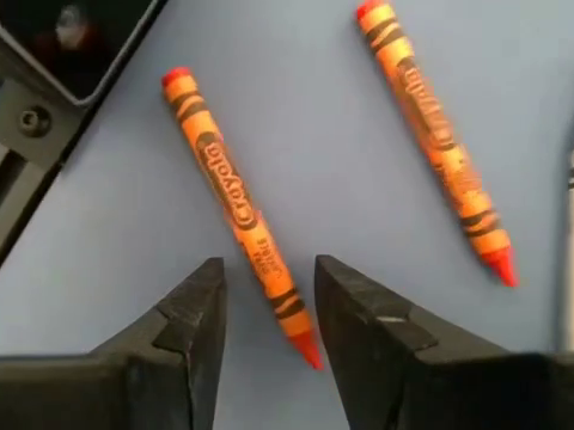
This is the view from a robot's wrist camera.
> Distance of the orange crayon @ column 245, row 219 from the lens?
That's 11 centimetres.
